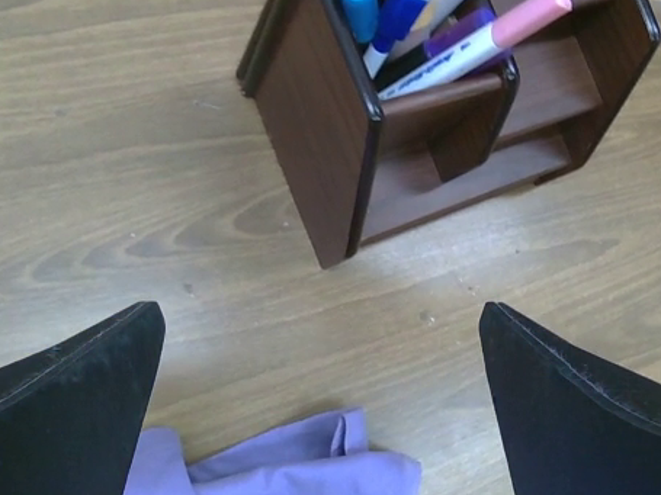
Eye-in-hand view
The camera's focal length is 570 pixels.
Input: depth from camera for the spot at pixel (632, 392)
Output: About 8.5 centimetres.
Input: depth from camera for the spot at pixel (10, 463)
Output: About 8.5 centimetres.
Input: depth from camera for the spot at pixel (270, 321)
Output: About 34.2 centimetres.
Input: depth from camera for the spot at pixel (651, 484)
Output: About 6.8 centimetres.
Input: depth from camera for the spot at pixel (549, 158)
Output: About 37.1 centimetres.
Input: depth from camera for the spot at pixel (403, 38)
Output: About 25.6 centimetres.
